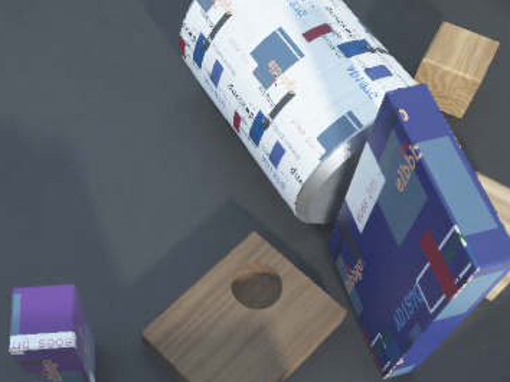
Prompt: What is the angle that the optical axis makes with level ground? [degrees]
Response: About 58°

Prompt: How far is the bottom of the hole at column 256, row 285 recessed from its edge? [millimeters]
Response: About 10mm

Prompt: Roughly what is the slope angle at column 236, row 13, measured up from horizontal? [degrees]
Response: About 34°

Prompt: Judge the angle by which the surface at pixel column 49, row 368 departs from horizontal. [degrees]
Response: About 90°

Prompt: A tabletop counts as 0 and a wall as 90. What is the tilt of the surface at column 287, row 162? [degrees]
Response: About 71°

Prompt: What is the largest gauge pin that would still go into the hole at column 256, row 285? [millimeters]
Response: About 22mm

